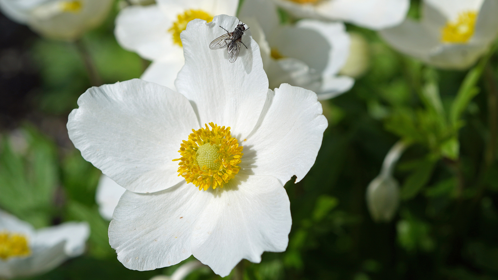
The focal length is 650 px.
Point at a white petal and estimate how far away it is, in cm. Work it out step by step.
Pixel: (133, 132)
Edges: (73, 110), (178, 148)
Span in the image = sqrt((178 - 73)^2 + (148 - 110)^2) = 112 px
True span: about 2.5 cm
Distance from the camera = focal length * true span / span in the image = 650 * 2.5 / 112 = 14.5 cm
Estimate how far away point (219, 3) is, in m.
0.164
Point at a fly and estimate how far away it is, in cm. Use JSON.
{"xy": [230, 42], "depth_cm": 14.2}
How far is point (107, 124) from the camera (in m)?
0.145
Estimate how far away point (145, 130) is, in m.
0.149
